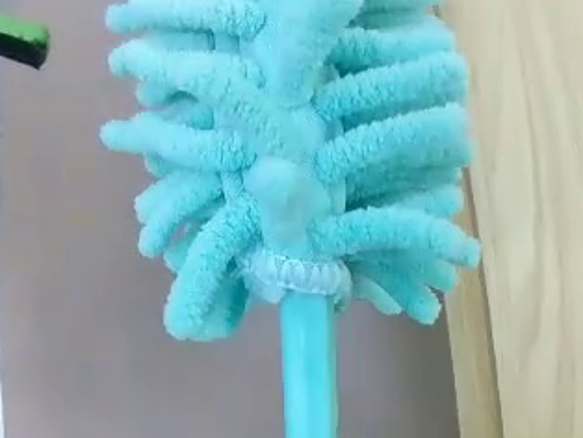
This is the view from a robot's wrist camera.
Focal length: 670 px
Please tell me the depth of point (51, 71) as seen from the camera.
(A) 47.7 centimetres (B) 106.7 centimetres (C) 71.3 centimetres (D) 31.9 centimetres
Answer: C
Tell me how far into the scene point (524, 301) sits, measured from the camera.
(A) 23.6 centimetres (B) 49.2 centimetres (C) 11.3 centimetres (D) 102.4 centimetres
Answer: A
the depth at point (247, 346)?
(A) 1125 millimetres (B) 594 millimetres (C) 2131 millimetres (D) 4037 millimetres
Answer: B
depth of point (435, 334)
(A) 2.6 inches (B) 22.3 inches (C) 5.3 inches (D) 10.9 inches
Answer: B
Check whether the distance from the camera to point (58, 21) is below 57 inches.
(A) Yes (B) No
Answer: A
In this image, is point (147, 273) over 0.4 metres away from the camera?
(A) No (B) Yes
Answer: B
